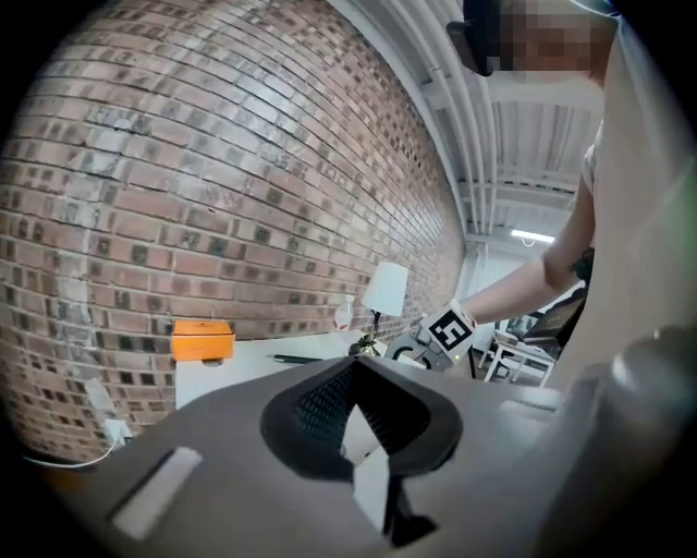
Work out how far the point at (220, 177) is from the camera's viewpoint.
0.325 metres
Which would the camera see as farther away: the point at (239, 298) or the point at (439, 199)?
the point at (439, 199)
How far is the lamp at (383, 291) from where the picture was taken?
0.560 metres
